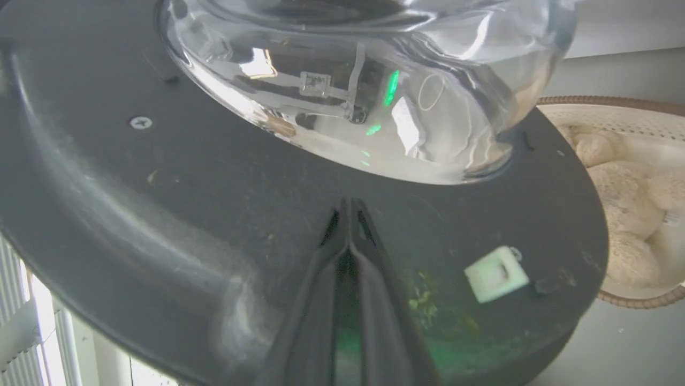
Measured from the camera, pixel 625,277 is 32 cm away.
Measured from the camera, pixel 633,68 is 39 cm away.
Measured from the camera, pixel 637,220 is 32 cm away.
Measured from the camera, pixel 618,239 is 33 cm away.
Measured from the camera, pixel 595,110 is 35 cm away.
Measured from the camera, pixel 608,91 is 42 cm away.
